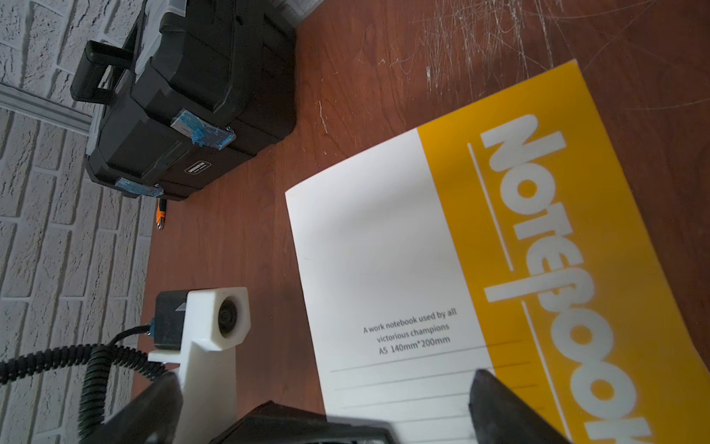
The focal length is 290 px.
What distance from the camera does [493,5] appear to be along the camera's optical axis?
0.883 feet

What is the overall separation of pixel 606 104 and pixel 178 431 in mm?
314

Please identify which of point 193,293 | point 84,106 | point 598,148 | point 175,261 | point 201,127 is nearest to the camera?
point 598,148

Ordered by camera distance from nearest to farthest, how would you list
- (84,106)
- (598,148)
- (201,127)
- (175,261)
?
(598,148), (201,127), (175,261), (84,106)

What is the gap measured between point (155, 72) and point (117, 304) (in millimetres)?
640

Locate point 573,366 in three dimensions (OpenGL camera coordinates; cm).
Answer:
(7.9, -5.0, -11.4)

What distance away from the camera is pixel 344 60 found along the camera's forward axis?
1.229 ft

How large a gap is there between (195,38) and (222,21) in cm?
4.9

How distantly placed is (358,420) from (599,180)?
5.45 inches

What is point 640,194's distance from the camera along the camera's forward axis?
19.3 cm

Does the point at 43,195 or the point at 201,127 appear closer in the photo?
the point at 201,127

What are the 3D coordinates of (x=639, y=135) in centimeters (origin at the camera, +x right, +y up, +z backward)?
(17.5, 5.0, -19.8)

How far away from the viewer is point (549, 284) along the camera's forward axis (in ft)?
0.39

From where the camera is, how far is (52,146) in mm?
627

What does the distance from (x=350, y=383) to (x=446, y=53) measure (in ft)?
0.93

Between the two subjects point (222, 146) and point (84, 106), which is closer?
point (222, 146)

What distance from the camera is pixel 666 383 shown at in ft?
0.35

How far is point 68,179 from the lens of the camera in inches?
25.19

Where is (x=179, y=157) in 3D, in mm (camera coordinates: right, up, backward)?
(-266, 91, -415)

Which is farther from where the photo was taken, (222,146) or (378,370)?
(222,146)

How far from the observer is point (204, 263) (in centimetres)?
50.8

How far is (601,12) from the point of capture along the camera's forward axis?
22.2 centimetres

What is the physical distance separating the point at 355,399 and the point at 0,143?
35.86 inches
